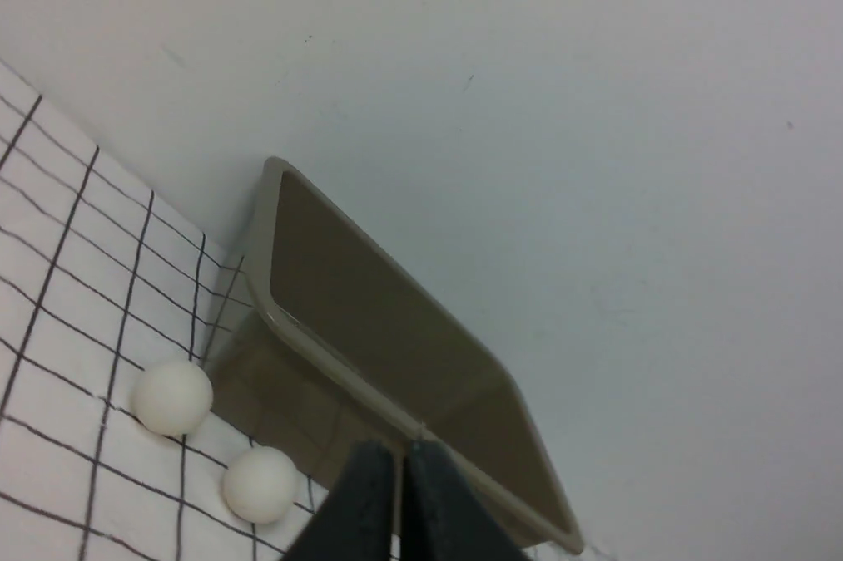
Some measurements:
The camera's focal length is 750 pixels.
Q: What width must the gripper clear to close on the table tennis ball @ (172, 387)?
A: 4.1 cm
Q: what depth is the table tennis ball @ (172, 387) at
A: 39.5 cm
